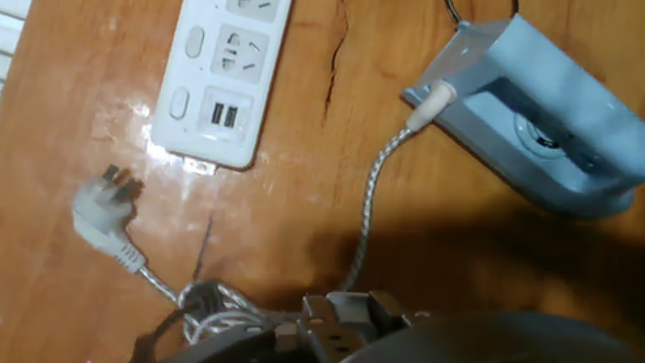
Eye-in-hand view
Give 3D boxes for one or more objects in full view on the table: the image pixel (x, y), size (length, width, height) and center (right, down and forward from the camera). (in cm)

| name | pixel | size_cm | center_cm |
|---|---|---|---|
| white power plug | [101, 207] | [6.6, 3.5, 3.4] | [-13.2, 2.6, 35.7] |

